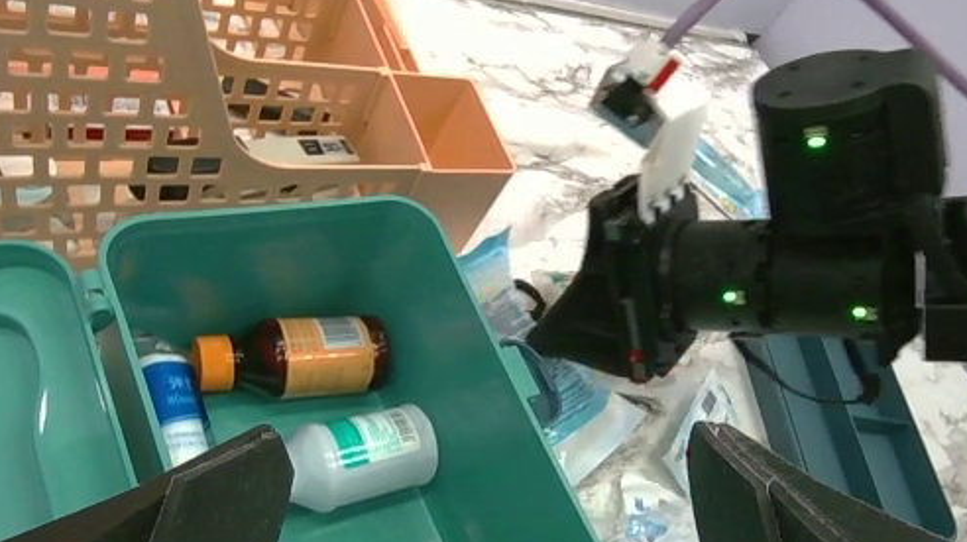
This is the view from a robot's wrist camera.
<question>Tell me whether the jaws would still fall short of the orange cap @ 213,362 once pushed 9.7 cm along their axis. (Y/N)</question>
<answer>Y</answer>
<question>Tell me whether the jaws would still fall short of the hinge @ 91,279 once pushed 8.2 cm along their axis. (Y/N)</question>
<answer>Y</answer>
<question>Tell me whether the jaws would still fall short of the lid @ 2,433 once pushed 11 cm along their axis. (Y/N)</question>
<answer>N</answer>
<question>Tell me whether the jaws would still fall short of the white plastic bottle @ 352,460 once pushed 5 cm along their axis. (Y/N)</question>
<answer>Y</answer>
<question>Check: the white plastic bottle @ 352,460 lies to the left of the end effector? (Y/N)</question>
<answer>Y</answer>
<question>How far across, left or right, is the hinge @ 91,279 from the jaws? Use centimeters. Count right as positive.</question>
<answer>-15.3</answer>
<question>L/R offset to the lid @ 2,433 from the tips? Use centimeters. Positive means right.</question>
<answer>-18.3</answer>
